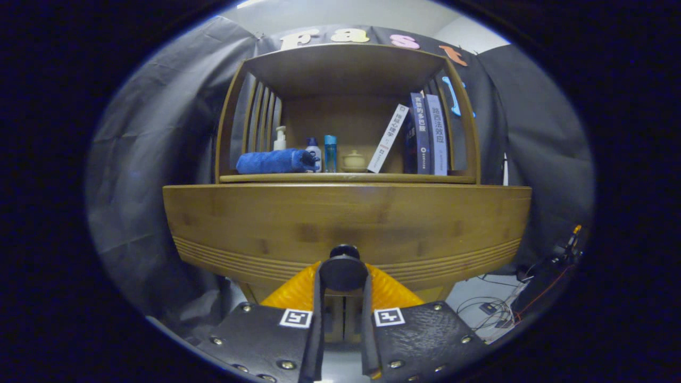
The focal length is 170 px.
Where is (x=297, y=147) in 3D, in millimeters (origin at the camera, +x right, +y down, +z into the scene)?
(-180, -226, 622)

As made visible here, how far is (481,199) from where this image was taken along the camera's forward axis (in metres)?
0.15

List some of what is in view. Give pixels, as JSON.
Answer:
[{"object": "counter", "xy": [346, 180]}]

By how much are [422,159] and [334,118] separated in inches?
15.35

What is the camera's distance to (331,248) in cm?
16.1

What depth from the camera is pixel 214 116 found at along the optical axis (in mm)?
551

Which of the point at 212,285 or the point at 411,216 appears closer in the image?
the point at 411,216

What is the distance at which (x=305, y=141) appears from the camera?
2.030ft

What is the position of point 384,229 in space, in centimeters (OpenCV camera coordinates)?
(3.7, 3.3, 15.5)

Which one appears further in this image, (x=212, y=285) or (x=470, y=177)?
(x=212, y=285)

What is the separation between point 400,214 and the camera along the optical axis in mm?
152

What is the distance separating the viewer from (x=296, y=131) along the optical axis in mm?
612

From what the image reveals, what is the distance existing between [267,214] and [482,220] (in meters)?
0.24

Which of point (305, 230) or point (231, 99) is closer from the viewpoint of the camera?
point (305, 230)

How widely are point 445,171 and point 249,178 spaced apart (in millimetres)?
439

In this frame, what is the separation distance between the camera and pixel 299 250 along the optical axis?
16.2cm

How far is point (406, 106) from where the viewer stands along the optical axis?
44.0 cm

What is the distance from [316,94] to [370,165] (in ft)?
1.37
